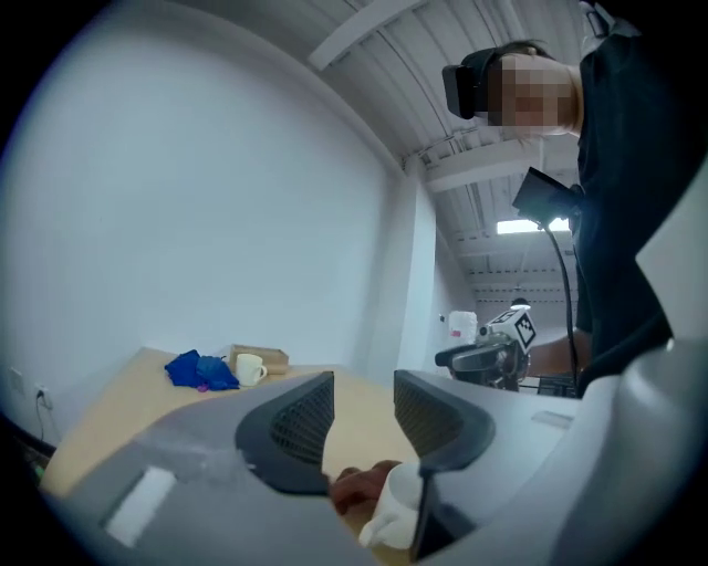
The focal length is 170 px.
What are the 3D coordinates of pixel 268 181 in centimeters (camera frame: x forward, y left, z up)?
(73.3, 46.3, 54.8)

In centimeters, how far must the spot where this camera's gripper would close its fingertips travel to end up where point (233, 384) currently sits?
58.6

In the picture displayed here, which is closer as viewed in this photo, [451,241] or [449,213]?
[449,213]

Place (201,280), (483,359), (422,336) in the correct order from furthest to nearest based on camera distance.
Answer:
(422,336) > (201,280) > (483,359)

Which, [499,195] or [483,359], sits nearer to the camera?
[483,359]

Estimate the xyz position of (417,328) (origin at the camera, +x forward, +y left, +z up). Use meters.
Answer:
(1.377, -0.527, -0.372)

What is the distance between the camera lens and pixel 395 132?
52.55 inches

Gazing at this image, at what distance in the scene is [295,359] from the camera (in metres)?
0.850

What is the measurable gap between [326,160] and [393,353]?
4.835 feet

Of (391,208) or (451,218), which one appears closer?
(391,208)

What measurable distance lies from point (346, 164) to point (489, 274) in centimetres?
374.0

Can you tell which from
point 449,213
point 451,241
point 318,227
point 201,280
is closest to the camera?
point 201,280

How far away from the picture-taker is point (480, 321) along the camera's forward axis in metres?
3.338

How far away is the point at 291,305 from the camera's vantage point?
84.7cm

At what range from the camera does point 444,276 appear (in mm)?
2505

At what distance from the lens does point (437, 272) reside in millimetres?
2306

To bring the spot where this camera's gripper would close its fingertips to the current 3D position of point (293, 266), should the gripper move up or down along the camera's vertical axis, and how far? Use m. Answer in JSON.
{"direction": "up", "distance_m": 0.156}

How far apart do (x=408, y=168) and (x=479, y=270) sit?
2.924 m

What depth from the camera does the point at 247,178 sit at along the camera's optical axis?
0.657m

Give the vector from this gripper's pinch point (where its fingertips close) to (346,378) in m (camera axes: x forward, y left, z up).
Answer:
(0.688, 0.059, -0.425)

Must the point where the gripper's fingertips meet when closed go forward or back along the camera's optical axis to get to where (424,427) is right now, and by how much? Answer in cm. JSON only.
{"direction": "back", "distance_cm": 3.2}

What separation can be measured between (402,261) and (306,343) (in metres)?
0.963

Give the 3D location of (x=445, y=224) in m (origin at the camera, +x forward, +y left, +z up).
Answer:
(2.434, -1.432, 0.993)

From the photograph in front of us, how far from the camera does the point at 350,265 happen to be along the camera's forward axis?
3.753ft

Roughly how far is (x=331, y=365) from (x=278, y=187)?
3.602 feet

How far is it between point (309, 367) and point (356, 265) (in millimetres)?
736

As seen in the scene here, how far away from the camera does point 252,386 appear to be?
0.476 m
